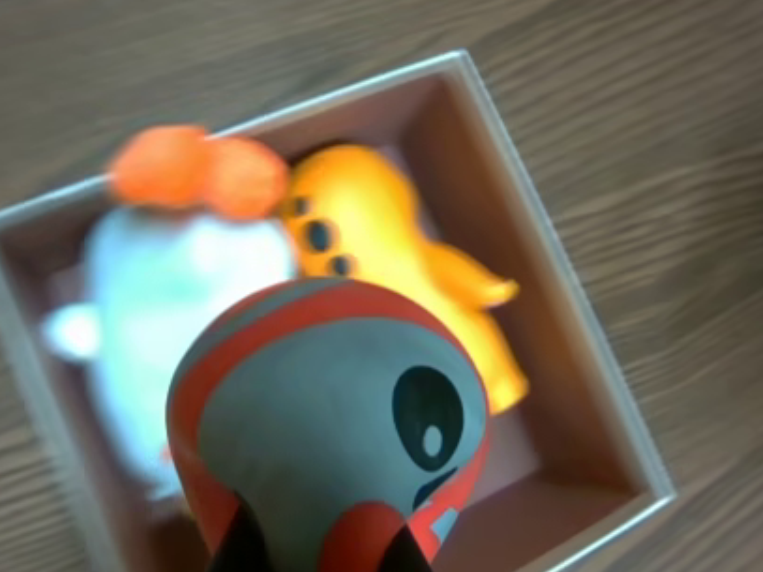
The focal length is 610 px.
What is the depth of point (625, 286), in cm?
33.7
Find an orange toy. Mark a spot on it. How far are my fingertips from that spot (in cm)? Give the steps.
Where the fingertips would meet: pixel (320, 527), depth ≈ 9.5 cm
Orange toy: pixel (347, 212), depth ≈ 24.5 cm
Forward = object depth - fingertip depth = 24.5 - 9.5 = 15.0 cm
Right of the fingertips ≈ 0.9 cm
Down from the fingertips ≈ -7.3 cm
Straight-line distance = sqrt(forward^2 + right^2 + down^2) = sqrt(15.0^2 + 0.9^2 + (-7.3)^2) = 16.7 cm
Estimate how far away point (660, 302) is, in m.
0.340
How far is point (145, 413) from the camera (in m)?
0.238
